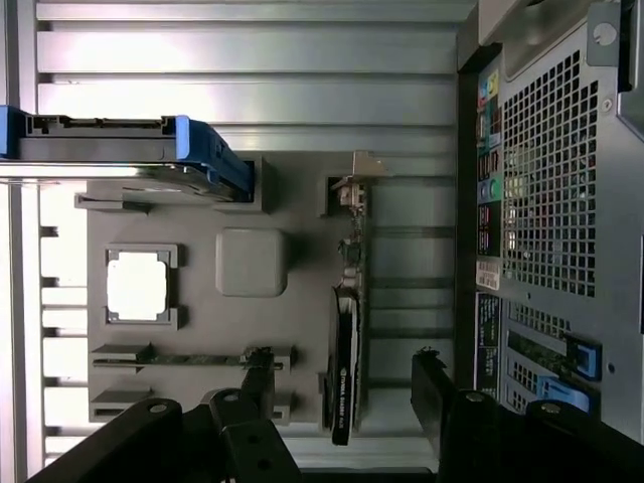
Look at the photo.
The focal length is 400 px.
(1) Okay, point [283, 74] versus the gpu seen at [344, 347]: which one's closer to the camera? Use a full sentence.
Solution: Of point [283, 74] and the gpu seen at [344, 347], the one in front from the camera's view is the gpu seen at [344, 347].
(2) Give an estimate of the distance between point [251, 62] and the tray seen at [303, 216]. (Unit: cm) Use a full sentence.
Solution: The real-world distance between point [251, 62] and the tray seen at [303, 216] is approximately 12.6cm.
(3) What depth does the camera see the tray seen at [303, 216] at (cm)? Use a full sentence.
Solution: The distance between the camera and the tray seen at [303, 216] comes out to 30.3cm.
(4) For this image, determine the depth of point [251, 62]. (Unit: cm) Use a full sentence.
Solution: The z-distance from the camera to point [251, 62] is 30.5cm.
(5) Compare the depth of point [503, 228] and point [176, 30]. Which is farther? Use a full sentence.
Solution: Of the pair point [503, 228] and point [176, 30], the one farther out is point [176, 30].
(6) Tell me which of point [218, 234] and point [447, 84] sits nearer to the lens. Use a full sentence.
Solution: Out of point [218, 234] and point [447, 84], closest to the camera is point [218, 234].
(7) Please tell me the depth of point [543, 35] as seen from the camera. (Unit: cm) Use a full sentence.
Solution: The estimated depth of point [543, 35] from the camera is 22.8cm.
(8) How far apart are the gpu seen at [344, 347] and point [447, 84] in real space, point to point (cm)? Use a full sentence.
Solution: The distance from the gpu seen at [344, 347] to point [447, 84] is 21.4cm.
